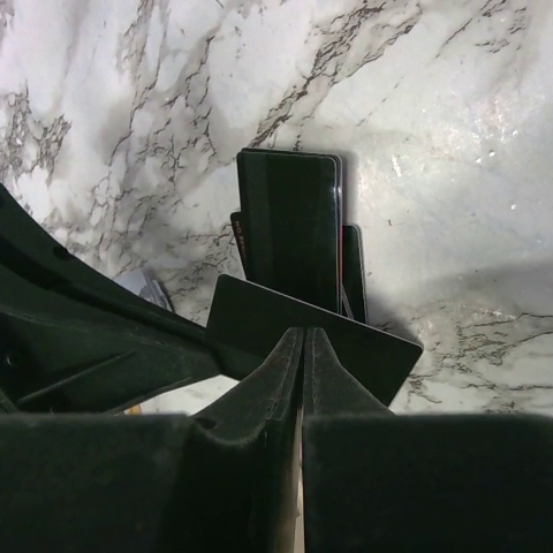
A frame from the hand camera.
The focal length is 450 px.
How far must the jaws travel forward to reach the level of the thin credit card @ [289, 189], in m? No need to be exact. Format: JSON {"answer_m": 0.07}
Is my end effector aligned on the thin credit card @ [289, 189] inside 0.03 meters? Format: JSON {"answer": true}
